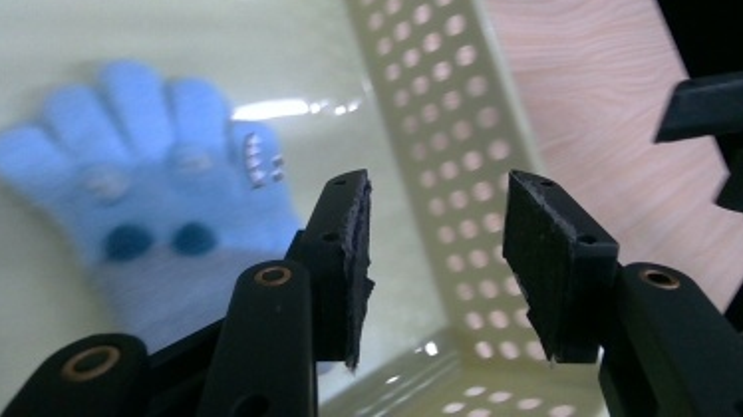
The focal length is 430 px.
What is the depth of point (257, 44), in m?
0.21
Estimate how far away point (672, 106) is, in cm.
16.4
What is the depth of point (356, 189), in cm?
9.4
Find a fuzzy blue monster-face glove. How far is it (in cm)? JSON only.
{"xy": [148, 173], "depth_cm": 14.9}
